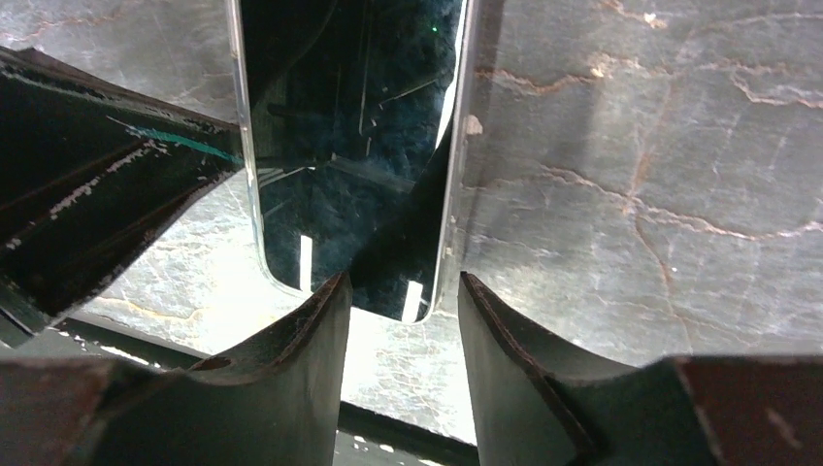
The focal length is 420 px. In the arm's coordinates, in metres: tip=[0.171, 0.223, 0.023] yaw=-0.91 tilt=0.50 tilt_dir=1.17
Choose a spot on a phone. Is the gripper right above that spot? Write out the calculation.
Phone: at (346, 65)
Going straight down, the gripper lands at: (408, 274)
Error right in the image ≈ -0.018 m
Error up in the image ≈ 0.072 m
Image right, in the arm's axes = (cos(yaw), sin(yaw)) = (cos(-0.91), sin(-0.91)) = (0.614, -0.790)
Image up, in the arm's axes = (-sin(yaw), cos(yaw)) = (0.790, 0.614)
Move = error right × image right + error up × image up = -0.018 × (0.614, -0.790) + 0.072 × (0.790, 0.614) = (0.046, 0.058) m
Target = tip + move = (0.171, 0.223) + (0.046, 0.058) = (0.217, 0.281) m
Distance to move = √(0.046² + 0.058²) = 0.074 m
Lined up (within 0.02 m)? 0.074 ≥ 0.02, so no
